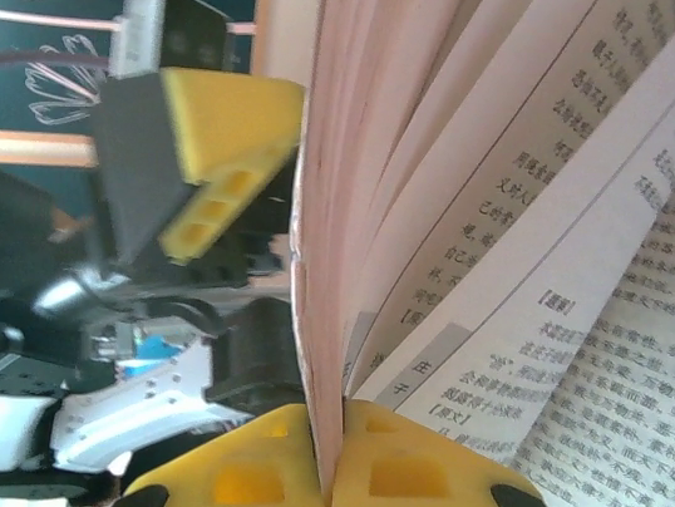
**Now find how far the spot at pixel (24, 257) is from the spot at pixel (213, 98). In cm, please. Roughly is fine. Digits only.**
15

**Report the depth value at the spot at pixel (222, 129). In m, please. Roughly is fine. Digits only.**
0.13

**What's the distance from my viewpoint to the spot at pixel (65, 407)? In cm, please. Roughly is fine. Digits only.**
41

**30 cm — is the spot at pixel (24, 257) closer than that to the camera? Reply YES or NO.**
YES

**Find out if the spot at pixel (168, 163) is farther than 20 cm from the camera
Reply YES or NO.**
NO

